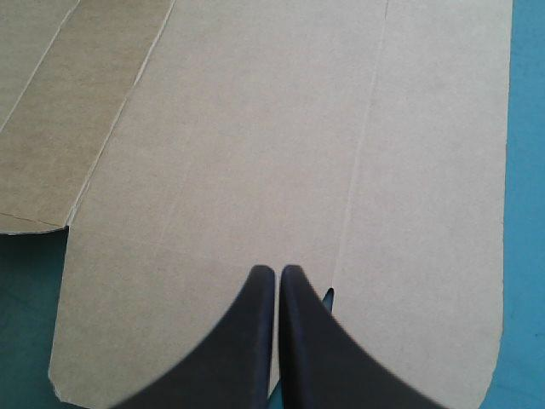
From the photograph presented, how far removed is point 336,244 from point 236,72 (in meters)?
0.164

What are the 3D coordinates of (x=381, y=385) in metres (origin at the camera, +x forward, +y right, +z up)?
(0.066, 0.017, -0.031)

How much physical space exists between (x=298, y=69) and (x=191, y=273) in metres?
0.182

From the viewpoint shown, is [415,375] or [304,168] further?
[304,168]

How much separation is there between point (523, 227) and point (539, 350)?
0.250 ft

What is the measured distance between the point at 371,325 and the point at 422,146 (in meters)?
0.133

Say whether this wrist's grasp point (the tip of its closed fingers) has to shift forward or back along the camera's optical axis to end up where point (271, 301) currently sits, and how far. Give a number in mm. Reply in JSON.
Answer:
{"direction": "back", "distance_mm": 25}

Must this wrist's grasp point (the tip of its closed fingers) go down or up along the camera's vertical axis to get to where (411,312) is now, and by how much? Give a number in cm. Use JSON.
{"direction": "down", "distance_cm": 4.7}

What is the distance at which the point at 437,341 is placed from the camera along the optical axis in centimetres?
25.4

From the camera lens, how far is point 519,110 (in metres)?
0.316

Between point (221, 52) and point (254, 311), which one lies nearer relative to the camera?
point (254, 311)

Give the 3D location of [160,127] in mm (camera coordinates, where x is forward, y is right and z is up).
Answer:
(328, -86, 44)

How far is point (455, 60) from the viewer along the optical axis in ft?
1.107

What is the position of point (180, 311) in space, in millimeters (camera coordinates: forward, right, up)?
(268, -58, -81)

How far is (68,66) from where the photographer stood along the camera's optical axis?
358mm

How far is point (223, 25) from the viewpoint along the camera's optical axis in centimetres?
36.8

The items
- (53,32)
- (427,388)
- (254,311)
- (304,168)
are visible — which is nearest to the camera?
(254,311)

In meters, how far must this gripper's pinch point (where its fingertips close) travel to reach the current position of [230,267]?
0.160

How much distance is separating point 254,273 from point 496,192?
9.42 inches

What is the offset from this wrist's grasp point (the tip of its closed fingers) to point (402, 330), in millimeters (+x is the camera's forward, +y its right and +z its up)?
(135, 78, -56)

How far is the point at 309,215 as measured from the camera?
29.1 cm

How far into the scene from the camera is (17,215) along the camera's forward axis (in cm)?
30.2

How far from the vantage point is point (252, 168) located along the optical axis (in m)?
0.308

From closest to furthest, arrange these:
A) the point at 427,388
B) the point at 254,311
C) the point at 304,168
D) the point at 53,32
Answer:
the point at 254,311
the point at 427,388
the point at 304,168
the point at 53,32

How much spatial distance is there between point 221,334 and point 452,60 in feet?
1.063

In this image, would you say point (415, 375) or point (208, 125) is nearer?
point (415, 375)

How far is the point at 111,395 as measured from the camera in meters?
0.250
